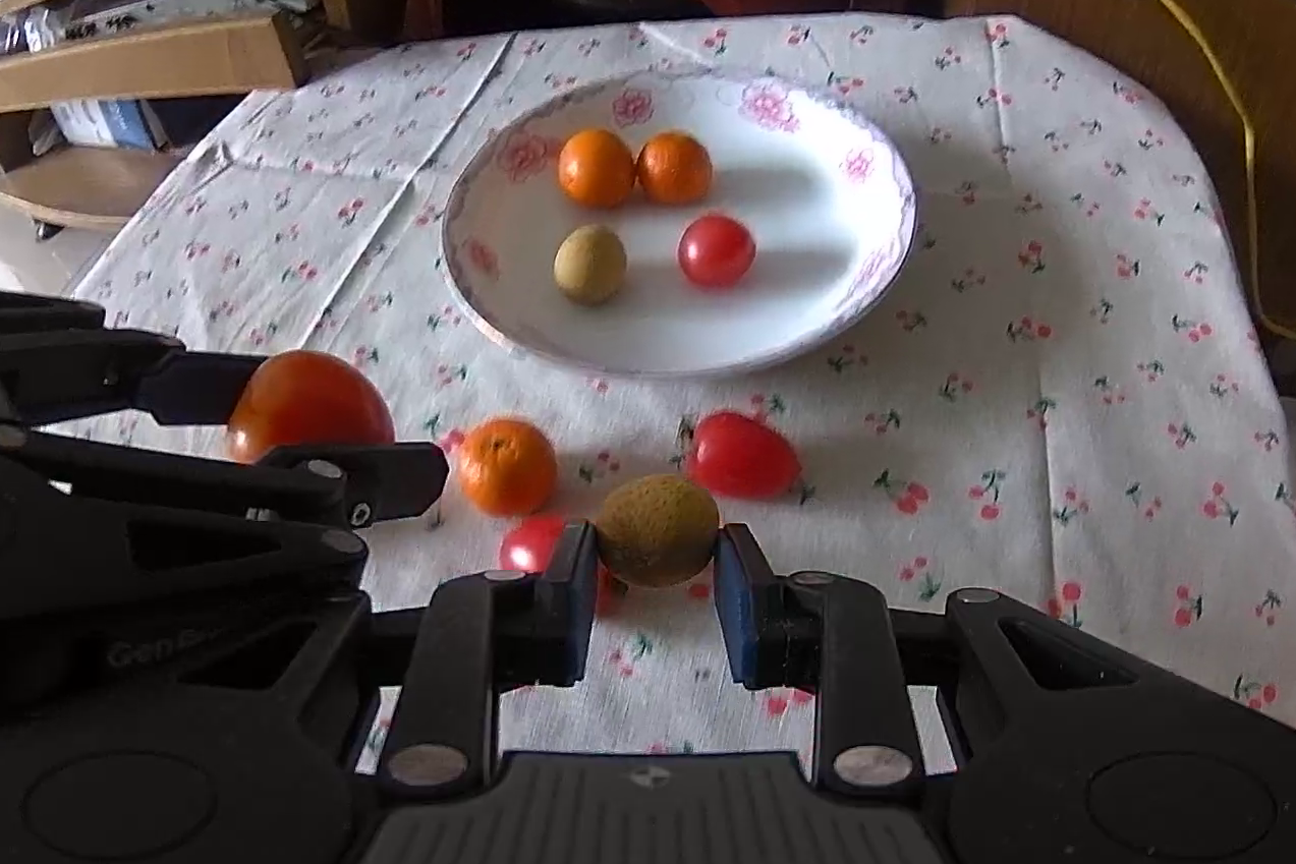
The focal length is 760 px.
Need the farther of the red tomato at pixel column 738, row 457 and the small brown fruit at pixel column 654, row 530 from the camera. Reply in plain English.
The red tomato is more distant.
Planning a pinch grasp: is the red tomato at pixel column 738, row 457 narrower than the 2 centimetres finger gap? True or false?
False
Say how far the red tomato at pixel column 738, row 457 is from the small brown fruit at pixel column 654, row 530. Reply in plain English.
9.5 centimetres or so.
